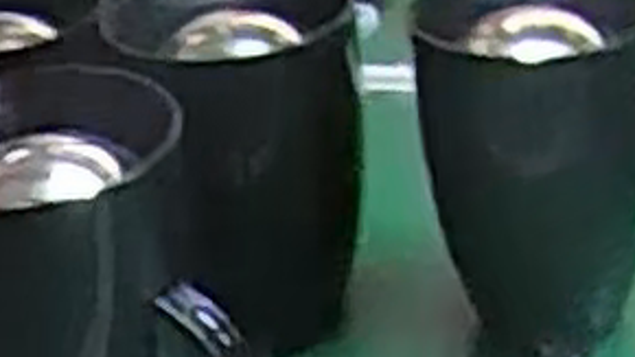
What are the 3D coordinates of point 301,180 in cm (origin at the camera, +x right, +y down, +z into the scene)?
(-0.8, 0.1, 77.3)

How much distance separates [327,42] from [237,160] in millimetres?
76

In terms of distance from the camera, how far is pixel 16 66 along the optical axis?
29.34 inches

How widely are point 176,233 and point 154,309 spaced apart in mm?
41

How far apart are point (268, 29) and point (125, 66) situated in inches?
3.62

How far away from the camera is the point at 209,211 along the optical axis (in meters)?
0.776

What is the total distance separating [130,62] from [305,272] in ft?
0.478

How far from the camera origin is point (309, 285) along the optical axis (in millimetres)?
798

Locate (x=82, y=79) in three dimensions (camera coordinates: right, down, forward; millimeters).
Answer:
(-113, -48, 738)

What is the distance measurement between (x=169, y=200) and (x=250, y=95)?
104 mm

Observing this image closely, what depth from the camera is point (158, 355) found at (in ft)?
2.349

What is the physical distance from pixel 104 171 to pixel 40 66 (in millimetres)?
89

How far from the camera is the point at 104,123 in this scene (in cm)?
72.3

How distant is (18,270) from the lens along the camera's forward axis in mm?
691

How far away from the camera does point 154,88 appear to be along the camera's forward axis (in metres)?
0.726

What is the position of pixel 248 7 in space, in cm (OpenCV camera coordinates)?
(-3.7, -9.2, 81.5)

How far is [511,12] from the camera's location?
771mm

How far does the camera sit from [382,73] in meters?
1.088
